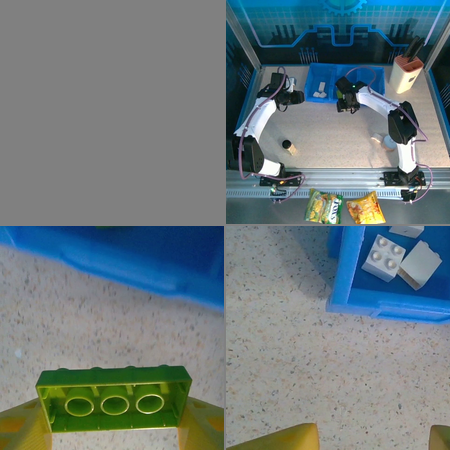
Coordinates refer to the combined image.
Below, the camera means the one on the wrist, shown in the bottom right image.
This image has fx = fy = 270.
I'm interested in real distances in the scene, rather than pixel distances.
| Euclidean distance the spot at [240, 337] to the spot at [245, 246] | 8.3 cm |
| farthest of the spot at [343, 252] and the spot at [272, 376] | the spot at [272, 376] |
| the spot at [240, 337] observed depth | 24.6 cm |
